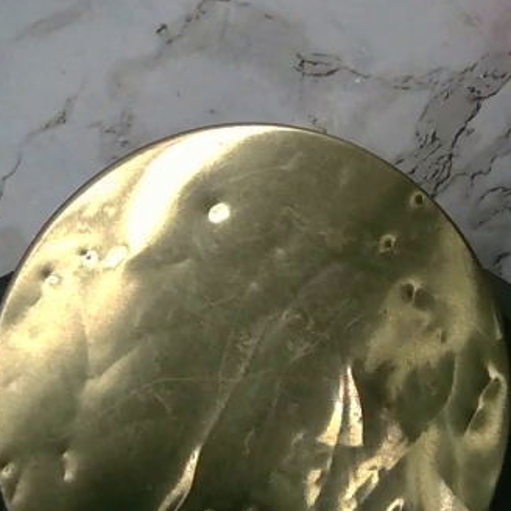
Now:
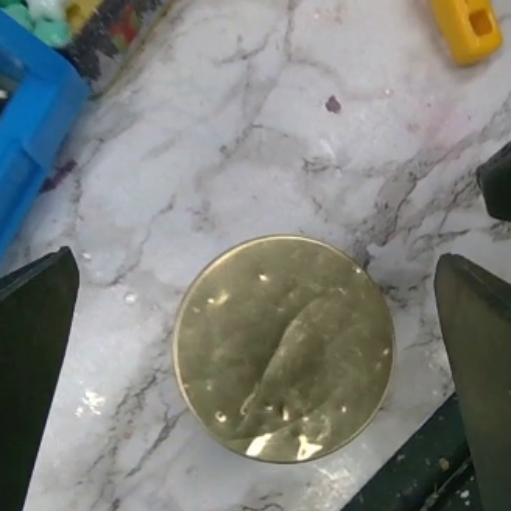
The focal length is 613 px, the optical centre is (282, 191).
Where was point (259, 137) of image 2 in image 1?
[224, 17]
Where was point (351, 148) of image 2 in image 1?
[375, 44]
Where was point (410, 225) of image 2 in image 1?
[473, 169]
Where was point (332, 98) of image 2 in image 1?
out of view
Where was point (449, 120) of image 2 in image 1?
out of view
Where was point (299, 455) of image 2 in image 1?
out of view
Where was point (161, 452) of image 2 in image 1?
out of view
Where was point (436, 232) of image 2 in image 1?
out of view
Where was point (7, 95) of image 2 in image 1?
out of view
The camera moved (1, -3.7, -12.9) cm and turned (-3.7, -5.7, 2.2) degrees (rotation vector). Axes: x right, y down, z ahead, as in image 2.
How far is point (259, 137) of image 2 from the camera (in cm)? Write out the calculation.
In image 1: (224, 17)
Lens distortion: small
Without the rotation = (224, 17) rotated by (3.7, 5.7, -2.2) degrees = (277, -24)
Parallax in y = -24 - 137 = -161 px
Pixels from centre = -24 - 191 = -215 px
Depth = (focal length * move down - pixels from centre * move ahead) / parallax = (613 * (-3.7) - (-215) * (-12.9)) / (-161) = (-2268.1 - 2773.5) / (-161) = -5041.6 / (-161) = 31.3 cm
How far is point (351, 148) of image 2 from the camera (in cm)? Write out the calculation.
In image 1: (375, 44)
Lens distortion: small
Without the rotation = (375, 44) rotated by (3.7, 5.7, -2.2) degrees = (434, -7)
Parallax in y = -7 - 148 = -155 px
Pixels from centre = -7 - 191 = -198 px
Depth = (focal length * move down - pixels from centre * move ahead) / parallax = (613 * (-3.7) - (-198) * (-12.9)) / (-155) = (-2268.1 - 2554.2) / (-155) = -4822.3 / (-155) = 31.1 cm
